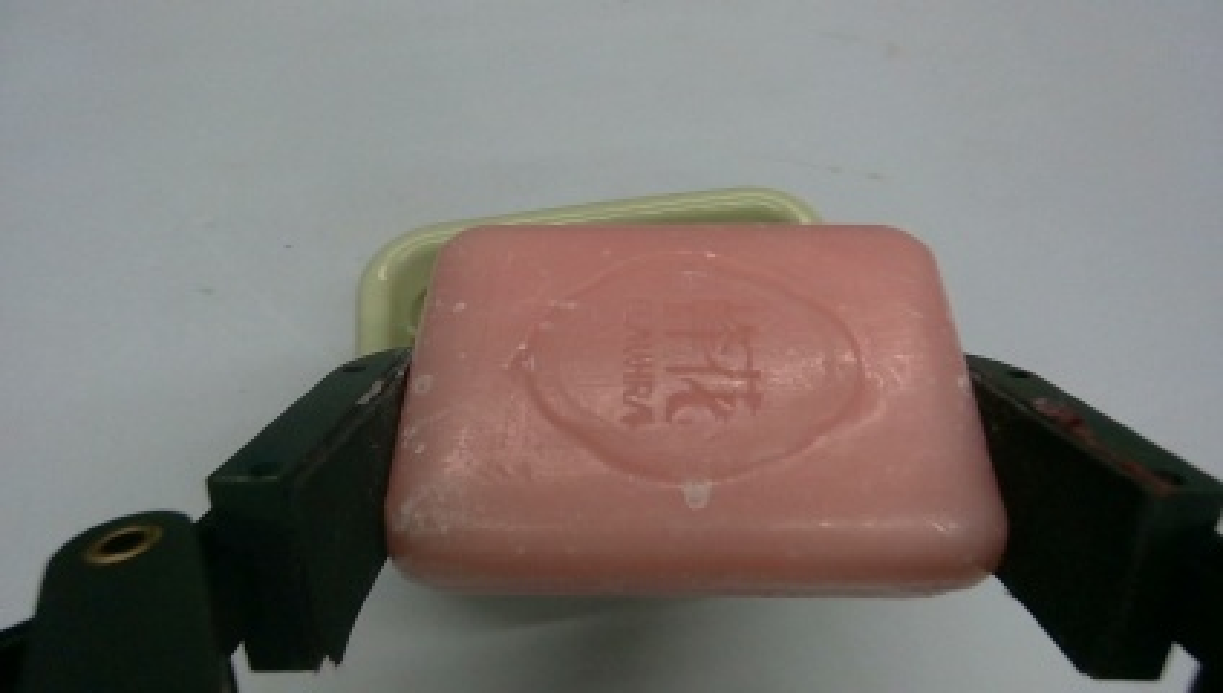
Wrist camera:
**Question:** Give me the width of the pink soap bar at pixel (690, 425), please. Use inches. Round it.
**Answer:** 2 inches

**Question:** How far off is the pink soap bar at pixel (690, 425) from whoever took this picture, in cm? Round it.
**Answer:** 8 centimetres

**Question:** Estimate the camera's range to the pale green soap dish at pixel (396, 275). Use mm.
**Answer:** 157 millimetres

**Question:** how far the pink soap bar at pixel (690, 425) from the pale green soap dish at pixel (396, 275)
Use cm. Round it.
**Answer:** 10 centimetres

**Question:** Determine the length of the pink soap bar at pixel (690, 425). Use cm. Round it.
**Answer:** 7 centimetres

